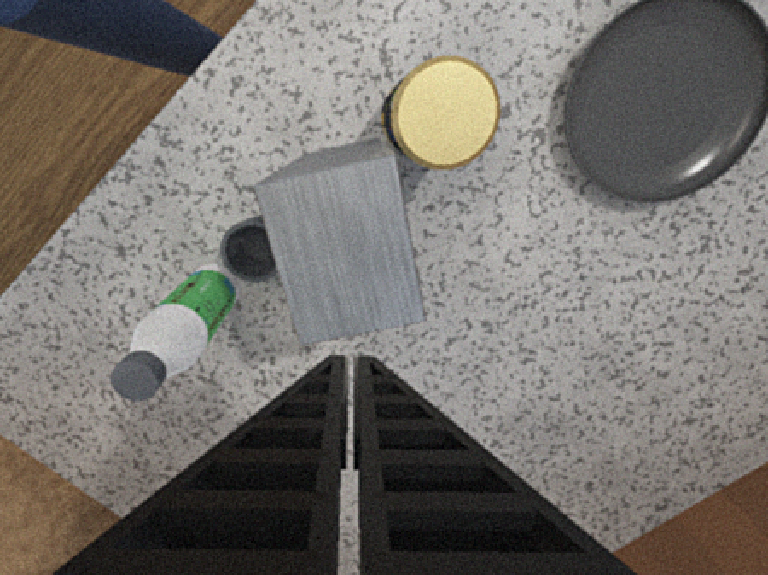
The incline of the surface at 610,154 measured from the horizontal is 2°.
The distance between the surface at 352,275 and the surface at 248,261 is 8.3 inches.
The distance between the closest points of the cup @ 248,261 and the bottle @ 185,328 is 0.8 inches.
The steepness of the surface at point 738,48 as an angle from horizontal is 23°.
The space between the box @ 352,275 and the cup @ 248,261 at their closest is 1.2 inches.
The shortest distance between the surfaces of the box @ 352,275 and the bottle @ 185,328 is 3.9 inches.
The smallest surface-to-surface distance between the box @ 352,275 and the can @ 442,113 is 0.3 inches.
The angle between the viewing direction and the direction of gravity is 23°.
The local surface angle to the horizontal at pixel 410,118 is 0°.
